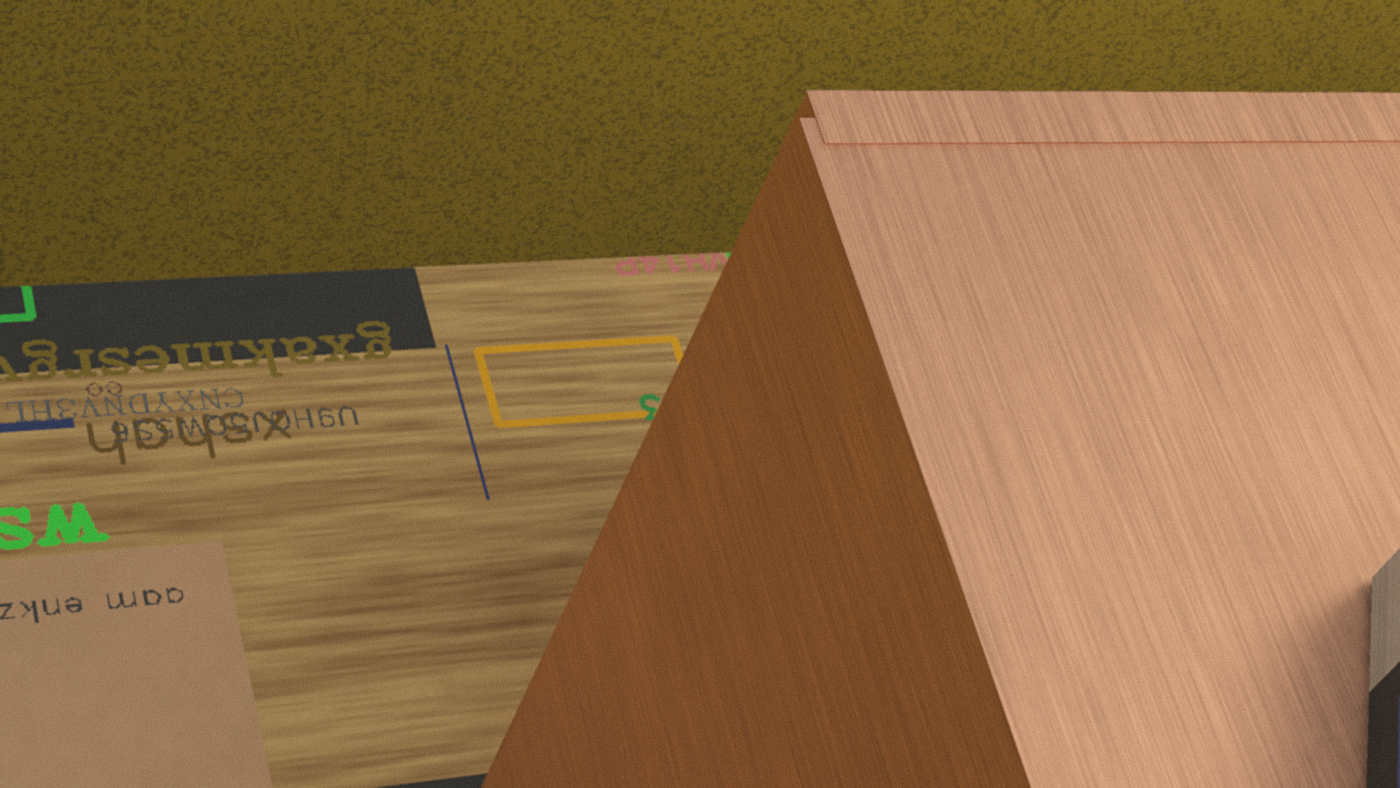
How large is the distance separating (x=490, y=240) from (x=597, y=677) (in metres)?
0.718

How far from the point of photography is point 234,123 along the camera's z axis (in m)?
1.210

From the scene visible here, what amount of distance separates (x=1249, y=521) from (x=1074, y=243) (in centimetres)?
6.9

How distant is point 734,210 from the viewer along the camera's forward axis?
1383 mm

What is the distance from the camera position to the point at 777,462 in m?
0.535

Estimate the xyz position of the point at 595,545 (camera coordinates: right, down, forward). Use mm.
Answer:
(-27, 39, 657)

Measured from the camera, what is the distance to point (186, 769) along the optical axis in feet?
2.422

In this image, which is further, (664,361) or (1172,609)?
(664,361)

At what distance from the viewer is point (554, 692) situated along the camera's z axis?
682mm

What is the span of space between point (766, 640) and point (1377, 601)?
0.429 ft

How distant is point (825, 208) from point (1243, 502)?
0.100m

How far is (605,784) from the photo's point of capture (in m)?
0.646

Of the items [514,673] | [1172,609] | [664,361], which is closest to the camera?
[1172,609]

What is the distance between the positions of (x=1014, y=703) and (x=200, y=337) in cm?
44.4

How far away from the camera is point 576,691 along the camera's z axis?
665 mm

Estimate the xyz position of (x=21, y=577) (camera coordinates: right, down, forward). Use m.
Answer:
(-0.202, 0.055, 0.759)

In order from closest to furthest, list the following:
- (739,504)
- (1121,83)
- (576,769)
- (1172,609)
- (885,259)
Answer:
(1172,609)
(885,259)
(739,504)
(576,769)
(1121,83)

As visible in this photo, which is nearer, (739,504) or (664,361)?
(739,504)

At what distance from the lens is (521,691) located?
0.785m

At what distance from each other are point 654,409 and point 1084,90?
0.587 m

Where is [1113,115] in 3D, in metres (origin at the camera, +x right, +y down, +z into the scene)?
(0.088, -0.059, 0.544)

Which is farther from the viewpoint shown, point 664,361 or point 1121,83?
point 1121,83

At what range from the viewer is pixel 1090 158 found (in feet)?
1.756
